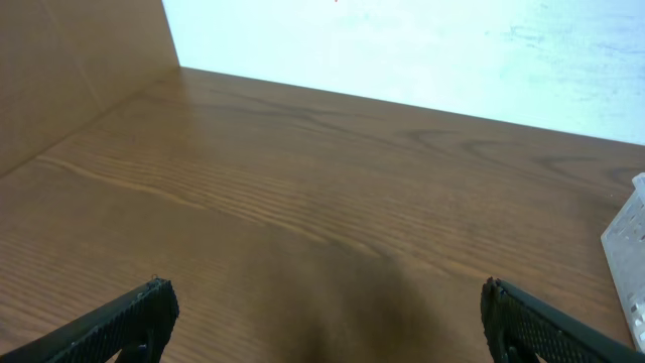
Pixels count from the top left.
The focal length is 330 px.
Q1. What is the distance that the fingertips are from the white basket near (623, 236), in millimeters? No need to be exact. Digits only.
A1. 401

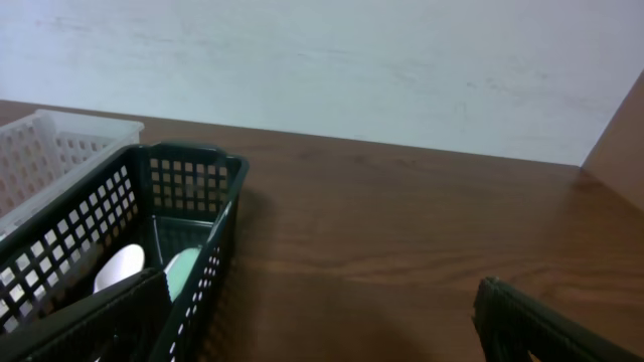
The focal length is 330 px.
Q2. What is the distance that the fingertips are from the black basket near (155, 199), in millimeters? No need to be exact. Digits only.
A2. 317

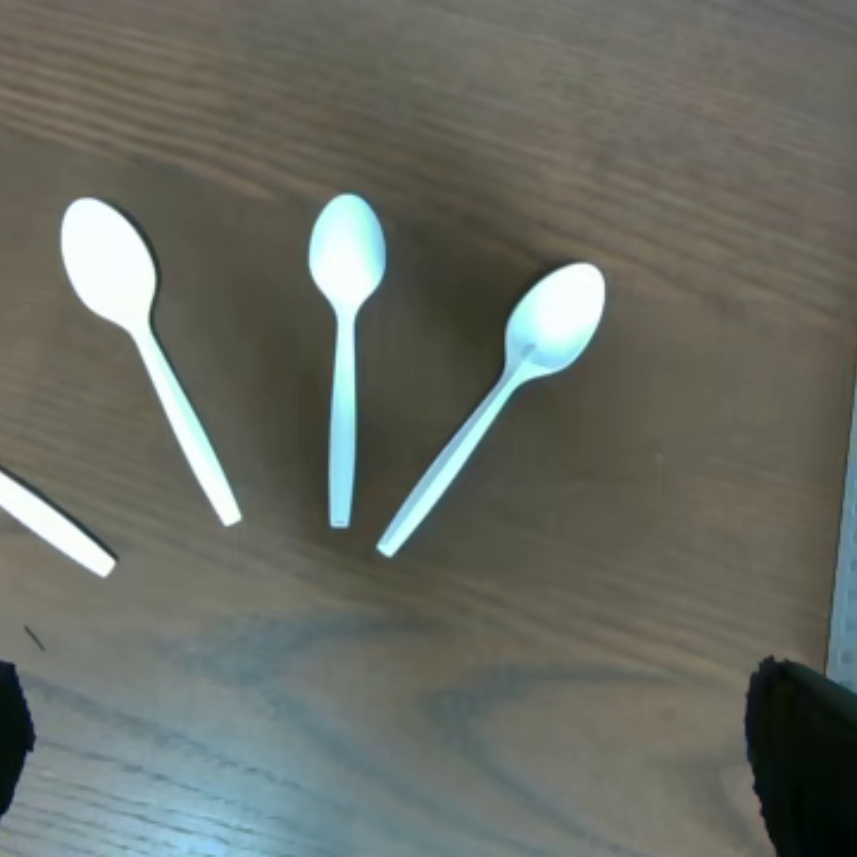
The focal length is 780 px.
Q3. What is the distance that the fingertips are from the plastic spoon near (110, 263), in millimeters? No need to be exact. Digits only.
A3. 312

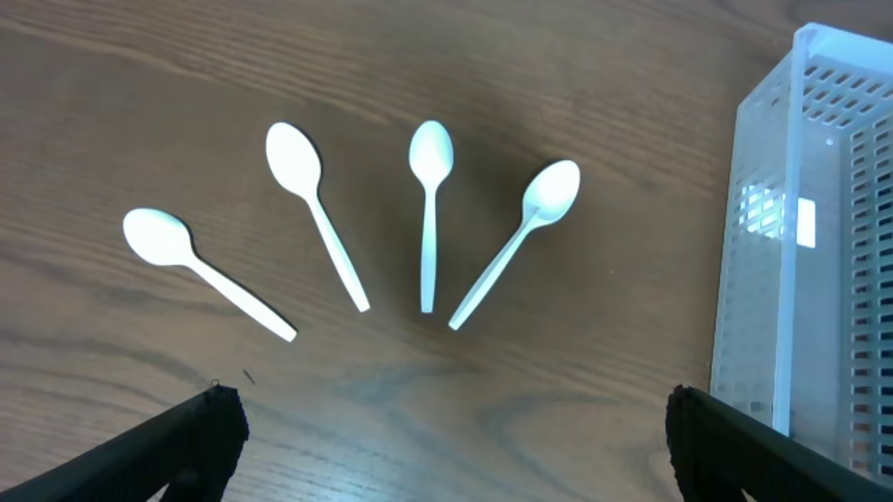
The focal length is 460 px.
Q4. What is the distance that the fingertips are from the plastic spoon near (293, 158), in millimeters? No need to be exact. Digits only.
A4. 316

